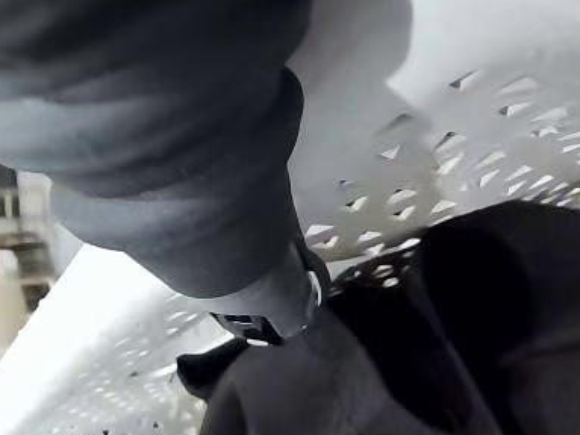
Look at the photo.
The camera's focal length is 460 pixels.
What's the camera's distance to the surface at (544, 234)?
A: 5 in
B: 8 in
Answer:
A: 5 in
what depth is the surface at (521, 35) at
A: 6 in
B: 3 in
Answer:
B: 3 in
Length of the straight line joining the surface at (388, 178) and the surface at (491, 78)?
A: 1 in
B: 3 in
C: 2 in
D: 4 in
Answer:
A: 1 in
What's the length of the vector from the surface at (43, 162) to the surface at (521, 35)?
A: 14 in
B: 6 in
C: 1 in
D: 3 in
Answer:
D: 3 in
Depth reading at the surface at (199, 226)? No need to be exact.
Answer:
3 in
